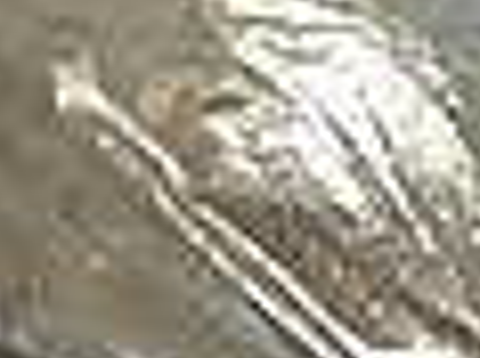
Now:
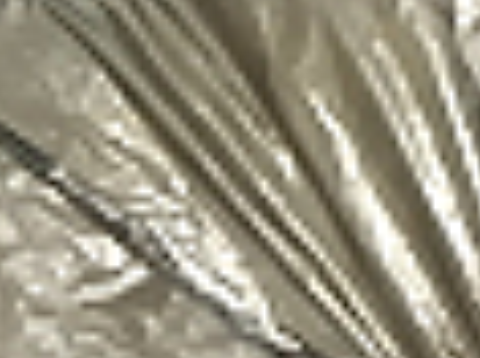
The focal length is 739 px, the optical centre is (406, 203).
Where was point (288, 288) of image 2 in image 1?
out of view
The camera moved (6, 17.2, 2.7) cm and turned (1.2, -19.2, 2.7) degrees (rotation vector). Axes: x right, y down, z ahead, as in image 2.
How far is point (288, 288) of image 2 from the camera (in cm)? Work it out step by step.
Match in image 1: out of view, so can't triangulate
Estimated depth ≈ 13.1 cm
